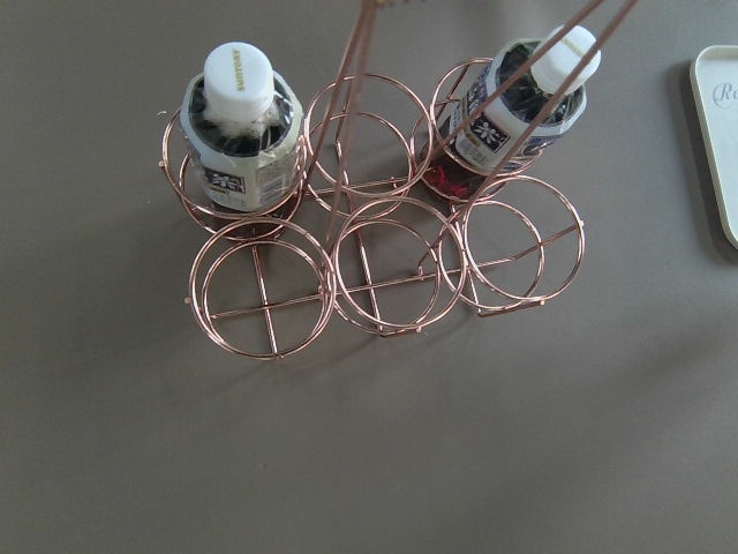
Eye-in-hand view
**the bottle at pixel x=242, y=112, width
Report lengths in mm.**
Approximately 58 millimetres

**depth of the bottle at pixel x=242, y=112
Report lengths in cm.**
Approximately 24.3 centimetres

